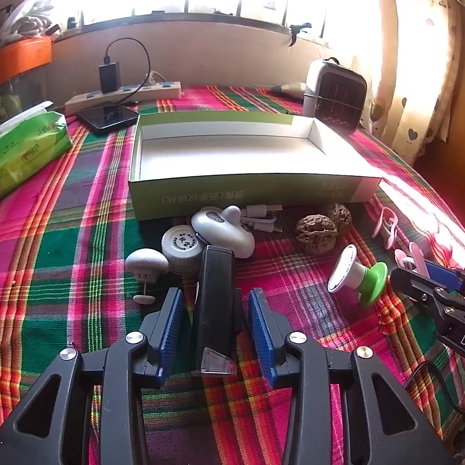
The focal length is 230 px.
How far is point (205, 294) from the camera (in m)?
0.10
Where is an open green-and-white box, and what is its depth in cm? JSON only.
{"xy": [245, 193], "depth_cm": 16.5}
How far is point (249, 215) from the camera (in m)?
0.16
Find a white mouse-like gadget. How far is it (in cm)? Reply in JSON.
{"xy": [223, 232], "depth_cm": 13.4}
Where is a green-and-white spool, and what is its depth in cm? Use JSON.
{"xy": [359, 278], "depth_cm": 11.9}
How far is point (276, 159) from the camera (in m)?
0.24
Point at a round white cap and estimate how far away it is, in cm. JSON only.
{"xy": [181, 246], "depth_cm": 13.2}
